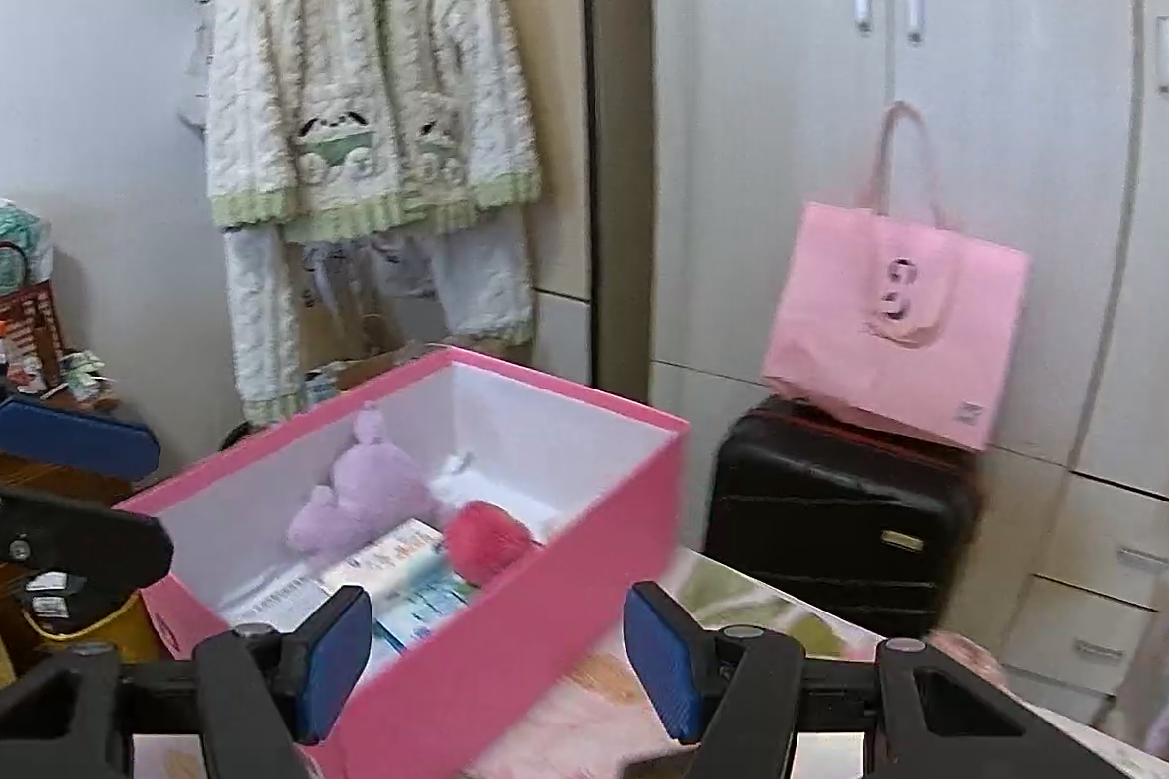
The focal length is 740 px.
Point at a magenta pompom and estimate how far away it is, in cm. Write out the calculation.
Pixel: (489, 541)
Edges: (450, 563), (514, 518)
Size in pixels = √((514 − 450)² + (563 − 518)²) = 78 px
Physical size ≈ 4.7 cm
Distance from the camera = focal length × physical size ÷ size in pixels = 740 × 4.7 ÷ 78 = 44.6 cm
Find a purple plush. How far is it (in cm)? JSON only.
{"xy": [366, 492], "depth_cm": 48.2}
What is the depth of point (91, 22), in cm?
117.5
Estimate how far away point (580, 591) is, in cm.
38.9
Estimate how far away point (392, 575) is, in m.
0.433
